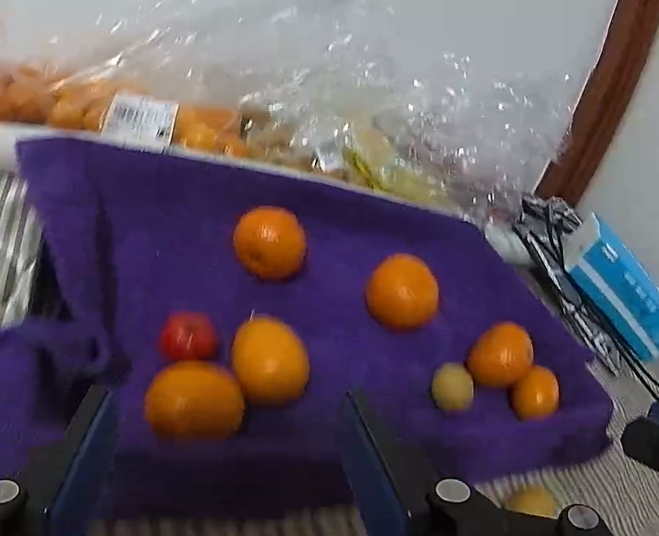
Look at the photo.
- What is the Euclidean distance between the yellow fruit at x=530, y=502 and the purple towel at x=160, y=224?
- 25.7 cm
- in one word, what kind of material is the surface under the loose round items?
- fabric
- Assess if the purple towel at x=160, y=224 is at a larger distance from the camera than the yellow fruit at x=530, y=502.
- Yep
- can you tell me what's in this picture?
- several orange fruits, a small red one and a small yellowish-green one sit on a purple cloth, with clear plastic bags behind them and dark gripper fingers in front.
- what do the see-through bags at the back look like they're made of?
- clear plastic
